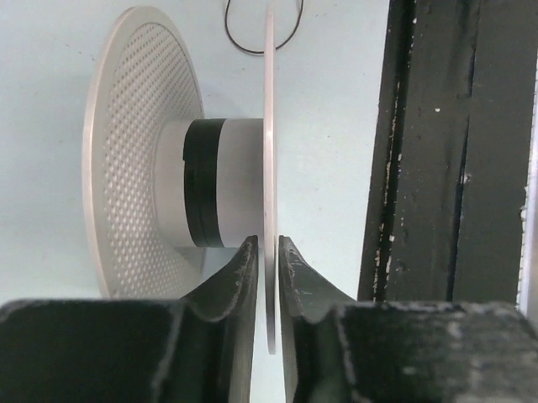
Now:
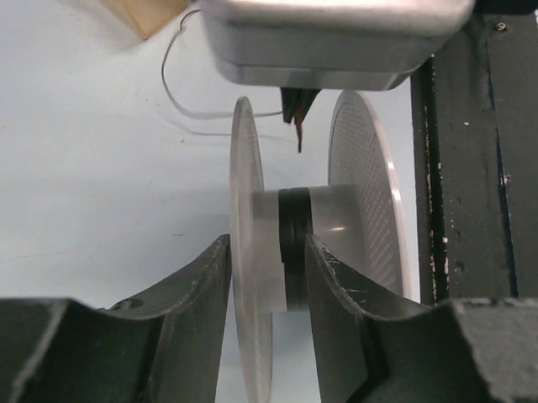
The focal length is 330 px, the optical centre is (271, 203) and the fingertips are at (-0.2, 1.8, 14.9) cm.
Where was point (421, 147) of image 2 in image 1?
[386, 130]
